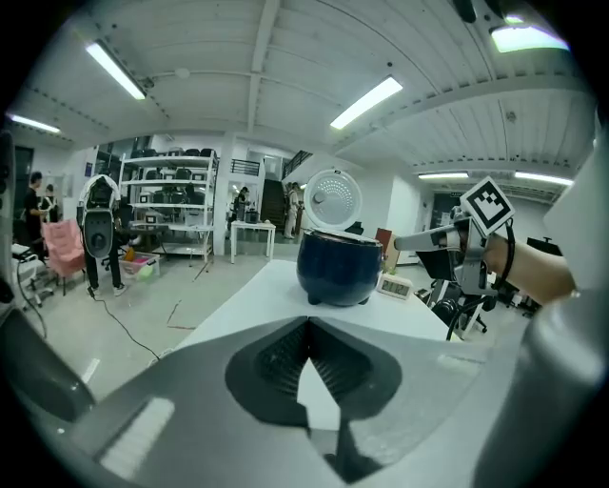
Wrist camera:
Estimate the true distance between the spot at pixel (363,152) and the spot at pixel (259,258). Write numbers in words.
three hundred fifty-nine centimetres

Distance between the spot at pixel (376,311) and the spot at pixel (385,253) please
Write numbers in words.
three hundred eighteen centimetres

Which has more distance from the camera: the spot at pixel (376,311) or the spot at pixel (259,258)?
the spot at pixel (259,258)

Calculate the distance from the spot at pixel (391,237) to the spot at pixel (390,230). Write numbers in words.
thirty centimetres

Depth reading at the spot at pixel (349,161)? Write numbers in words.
three hundred fifty-three centimetres

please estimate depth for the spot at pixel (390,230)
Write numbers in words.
three hundred thirty-one centimetres

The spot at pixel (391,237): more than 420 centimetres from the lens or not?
no

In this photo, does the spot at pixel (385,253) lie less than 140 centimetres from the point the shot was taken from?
no

